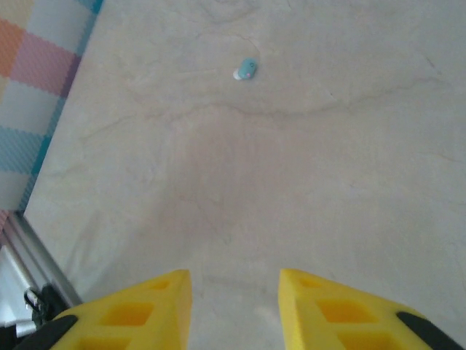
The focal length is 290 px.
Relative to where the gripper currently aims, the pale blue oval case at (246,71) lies 15 mm right and 38 mm up.
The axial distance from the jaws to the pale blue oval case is 260 mm.
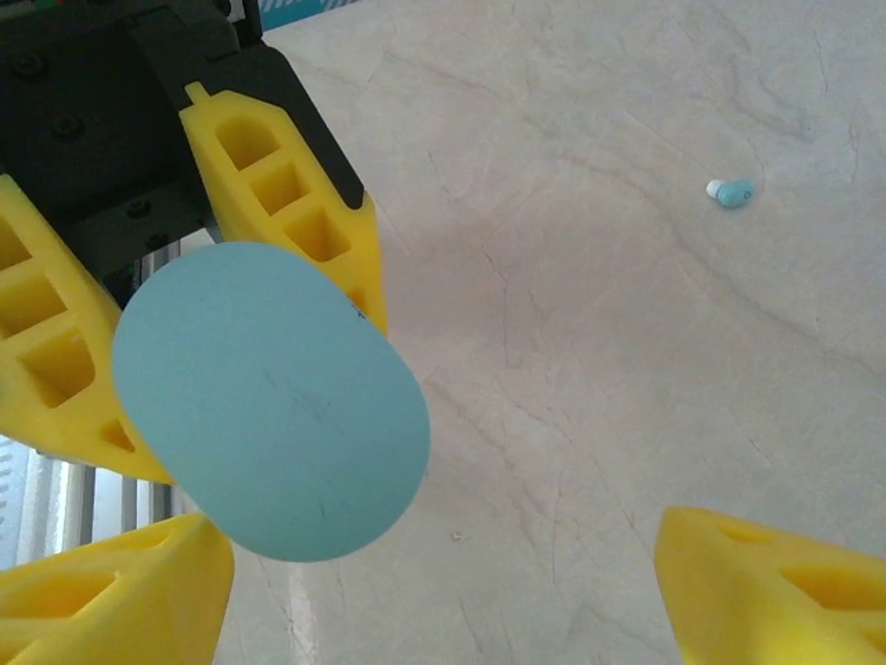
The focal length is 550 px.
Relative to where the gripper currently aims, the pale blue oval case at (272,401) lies 27 mm left and 25 mm up.
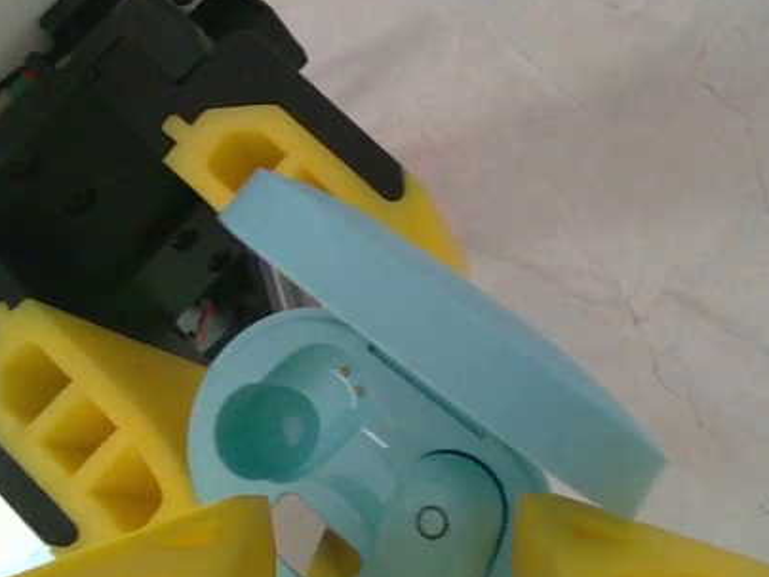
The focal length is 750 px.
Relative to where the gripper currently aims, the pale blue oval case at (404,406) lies 2 mm right and 7 mm up.
